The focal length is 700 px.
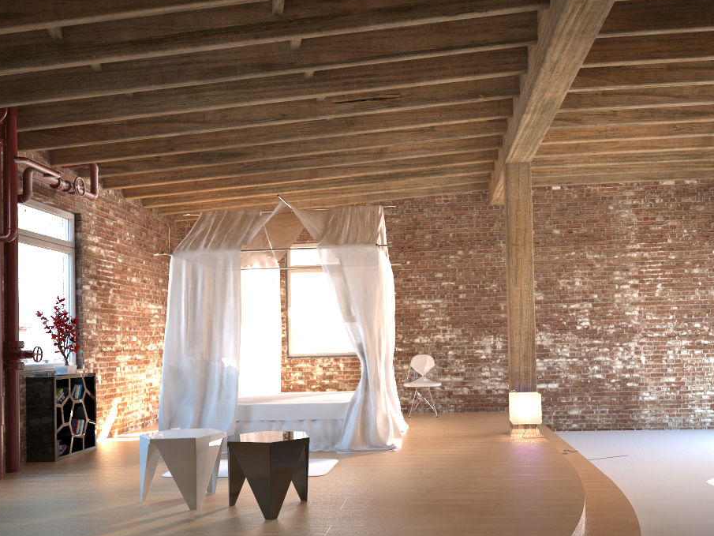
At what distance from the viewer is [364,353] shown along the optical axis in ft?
23.6

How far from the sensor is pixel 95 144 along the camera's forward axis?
7088mm

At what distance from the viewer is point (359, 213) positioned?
8031 mm

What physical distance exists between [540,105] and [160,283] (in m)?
6.49

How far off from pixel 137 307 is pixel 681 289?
7.85 m

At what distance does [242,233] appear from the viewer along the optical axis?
7.83 meters

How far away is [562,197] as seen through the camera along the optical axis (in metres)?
10.6

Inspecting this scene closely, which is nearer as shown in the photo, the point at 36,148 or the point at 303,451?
the point at 303,451

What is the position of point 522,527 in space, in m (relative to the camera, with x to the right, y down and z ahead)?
(0.97, 1.51, 3.93)

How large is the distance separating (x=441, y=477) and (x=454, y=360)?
5106mm

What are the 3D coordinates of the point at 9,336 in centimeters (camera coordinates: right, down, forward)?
(-318, 63, 642)

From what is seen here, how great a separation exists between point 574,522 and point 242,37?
12.9 ft

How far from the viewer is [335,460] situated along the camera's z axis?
638cm

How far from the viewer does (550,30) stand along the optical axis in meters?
4.86

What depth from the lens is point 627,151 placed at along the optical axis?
874 cm

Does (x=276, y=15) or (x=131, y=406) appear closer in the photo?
(x=276, y=15)

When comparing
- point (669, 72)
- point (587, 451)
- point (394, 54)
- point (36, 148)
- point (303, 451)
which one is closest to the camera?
point (303, 451)

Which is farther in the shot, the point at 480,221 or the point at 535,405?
the point at 480,221

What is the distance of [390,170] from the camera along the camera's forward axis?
29.7 ft

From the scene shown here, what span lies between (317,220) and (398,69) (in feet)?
7.28

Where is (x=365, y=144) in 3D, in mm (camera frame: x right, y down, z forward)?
(95, -1367, 7913)

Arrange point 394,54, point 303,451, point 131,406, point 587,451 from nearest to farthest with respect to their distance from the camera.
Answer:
point 303,451, point 394,54, point 587,451, point 131,406

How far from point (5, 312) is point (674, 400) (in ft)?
29.0
